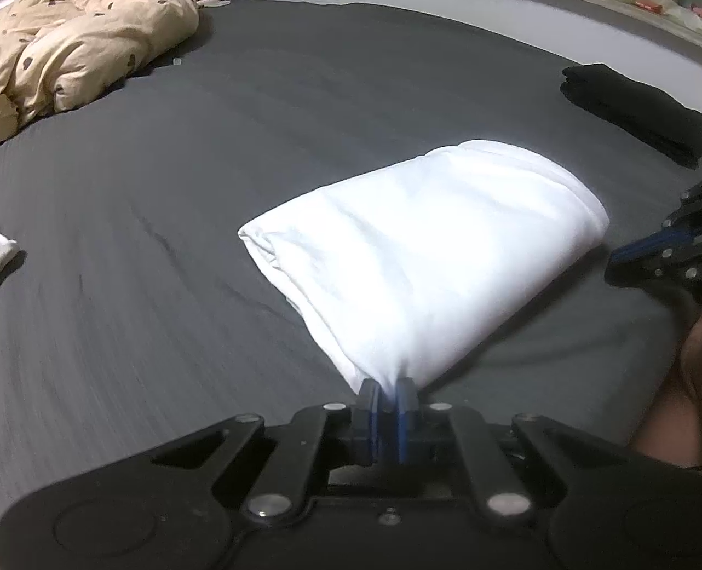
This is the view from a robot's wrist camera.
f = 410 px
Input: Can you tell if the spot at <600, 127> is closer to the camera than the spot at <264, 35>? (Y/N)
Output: Y.
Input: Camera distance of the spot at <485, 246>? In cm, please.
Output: 19.6 centimetres.
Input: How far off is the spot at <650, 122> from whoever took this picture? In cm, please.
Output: 36.9 centimetres.
